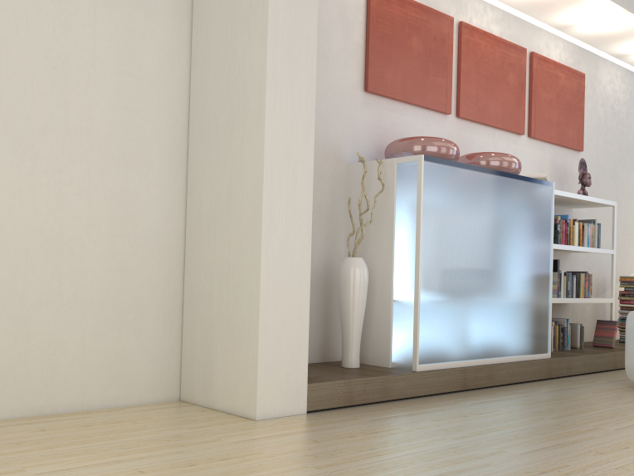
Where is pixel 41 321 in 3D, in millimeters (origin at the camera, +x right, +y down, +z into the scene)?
(-1415, 425, 3730)

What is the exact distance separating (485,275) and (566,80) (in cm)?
305

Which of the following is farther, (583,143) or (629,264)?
(629,264)

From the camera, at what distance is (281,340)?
389cm

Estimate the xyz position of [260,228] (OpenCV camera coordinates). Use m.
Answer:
(-0.30, -0.05, 3.82)

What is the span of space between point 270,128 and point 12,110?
4.23 ft

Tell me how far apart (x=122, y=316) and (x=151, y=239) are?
468mm

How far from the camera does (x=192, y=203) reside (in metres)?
4.30

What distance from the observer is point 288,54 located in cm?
396

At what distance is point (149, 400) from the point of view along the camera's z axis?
4151mm

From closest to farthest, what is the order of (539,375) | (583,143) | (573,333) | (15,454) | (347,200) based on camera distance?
(15,454) < (347,200) < (539,375) < (573,333) < (583,143)

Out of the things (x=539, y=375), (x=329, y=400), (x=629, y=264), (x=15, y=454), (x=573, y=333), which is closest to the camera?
(x=15, y=454)

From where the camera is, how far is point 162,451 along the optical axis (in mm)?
3042

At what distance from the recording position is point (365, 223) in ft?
16.7

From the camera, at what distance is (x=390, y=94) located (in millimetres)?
5547

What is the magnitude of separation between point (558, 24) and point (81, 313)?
5440 mm

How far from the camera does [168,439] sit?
326 centimetres

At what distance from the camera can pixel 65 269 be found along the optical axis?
383cm

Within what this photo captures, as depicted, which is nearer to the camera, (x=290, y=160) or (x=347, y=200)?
(x=290, y=160)

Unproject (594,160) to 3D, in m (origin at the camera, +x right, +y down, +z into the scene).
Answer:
(2.91, -0.81, 7.83)

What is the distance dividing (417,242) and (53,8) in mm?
2528

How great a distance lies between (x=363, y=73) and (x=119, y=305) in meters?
2.52
